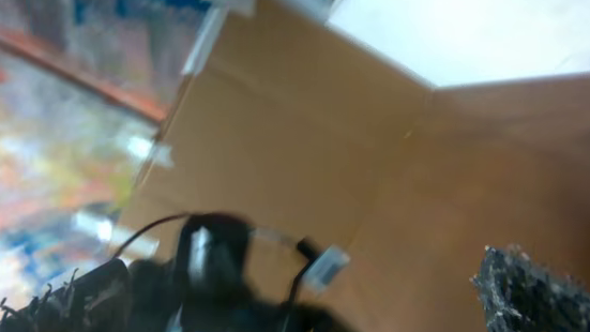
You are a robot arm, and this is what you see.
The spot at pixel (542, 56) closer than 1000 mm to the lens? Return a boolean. true
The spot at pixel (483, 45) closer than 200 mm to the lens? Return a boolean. false
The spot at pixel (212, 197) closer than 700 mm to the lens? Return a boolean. false
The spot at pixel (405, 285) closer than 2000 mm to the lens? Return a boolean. true
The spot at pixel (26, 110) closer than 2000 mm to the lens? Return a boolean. true
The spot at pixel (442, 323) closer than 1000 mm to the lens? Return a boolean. true
